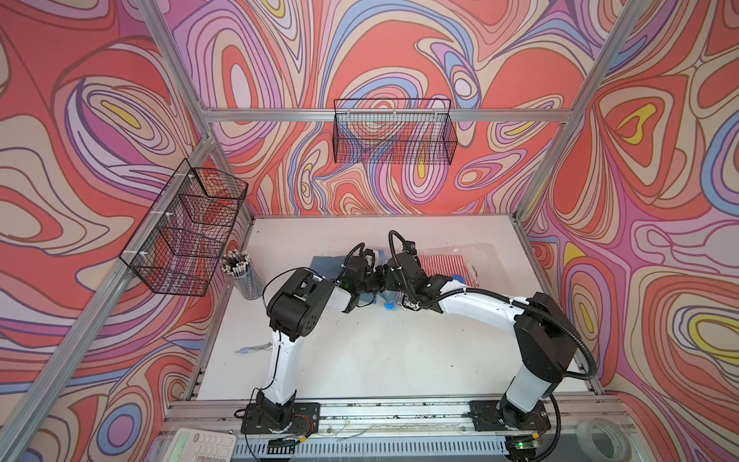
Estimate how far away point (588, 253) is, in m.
0.866
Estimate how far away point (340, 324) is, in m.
0.916
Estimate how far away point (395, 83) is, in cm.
86.9
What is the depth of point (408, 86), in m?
0.876
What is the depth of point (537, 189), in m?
1.132
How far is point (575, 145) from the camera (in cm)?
92.9
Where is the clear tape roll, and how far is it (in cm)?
(601, 439), 72.2 cm
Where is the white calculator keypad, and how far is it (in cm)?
(186, 441), 69.1 cm
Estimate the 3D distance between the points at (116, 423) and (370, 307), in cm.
64.1
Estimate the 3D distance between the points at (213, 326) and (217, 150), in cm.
60.4
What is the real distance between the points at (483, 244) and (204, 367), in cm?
105.2
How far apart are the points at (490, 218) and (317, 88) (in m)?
0.883
